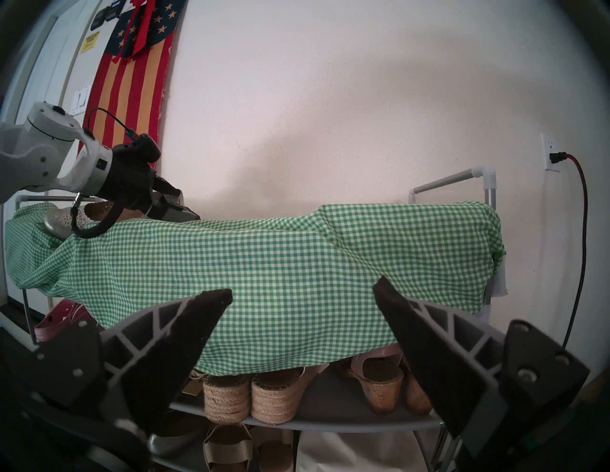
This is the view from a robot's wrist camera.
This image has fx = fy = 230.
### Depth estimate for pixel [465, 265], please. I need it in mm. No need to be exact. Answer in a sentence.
The camera is 222 millimeters from pixel [465, 265].

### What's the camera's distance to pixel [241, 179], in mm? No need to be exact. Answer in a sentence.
It's roughly 597 millimeters from the lens.

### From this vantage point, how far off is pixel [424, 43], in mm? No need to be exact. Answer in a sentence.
The depth is 538 millimeters.

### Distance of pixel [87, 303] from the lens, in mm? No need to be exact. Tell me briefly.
About 262 millimeters from the camera.

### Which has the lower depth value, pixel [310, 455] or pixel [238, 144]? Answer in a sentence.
Pixel [310, 455] sits closer.

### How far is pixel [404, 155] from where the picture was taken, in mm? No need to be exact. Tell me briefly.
552 millimeters.

